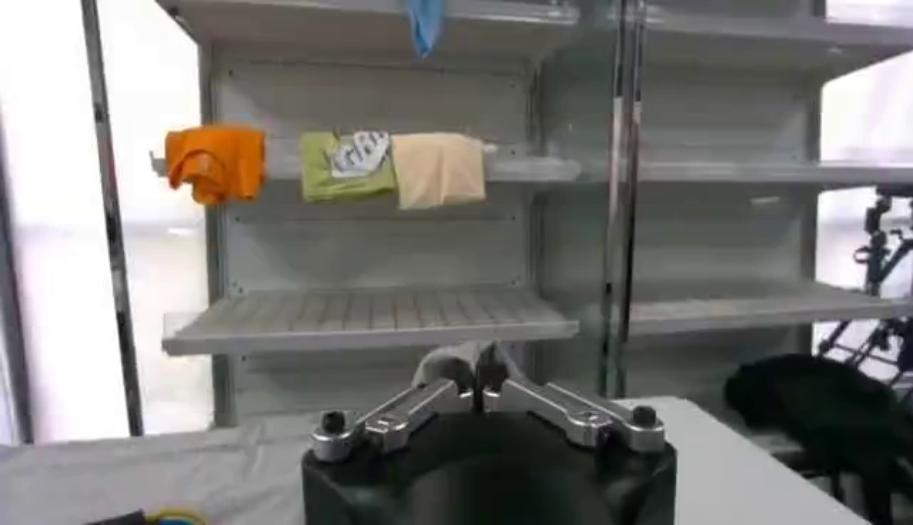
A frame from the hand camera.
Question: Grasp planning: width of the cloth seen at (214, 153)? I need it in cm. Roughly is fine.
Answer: From the image, the width of the cloth seen at (214, 153) is estimated at 18 cm.

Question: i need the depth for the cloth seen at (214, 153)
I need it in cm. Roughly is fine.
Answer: The range from the camera to the cloth seen at (214, 153) is 90 cm.

